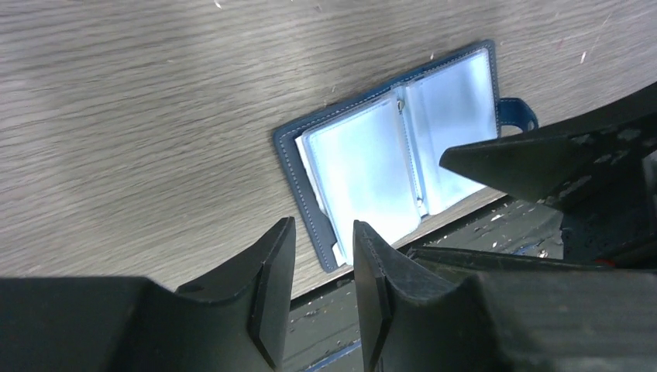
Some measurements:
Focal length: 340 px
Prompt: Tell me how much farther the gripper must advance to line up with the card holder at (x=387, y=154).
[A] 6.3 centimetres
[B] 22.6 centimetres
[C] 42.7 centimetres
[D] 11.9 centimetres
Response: [A] 6.3 centimetres

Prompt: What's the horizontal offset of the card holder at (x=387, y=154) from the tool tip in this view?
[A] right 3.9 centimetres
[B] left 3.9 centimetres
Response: [A] right 3.9 centimetres

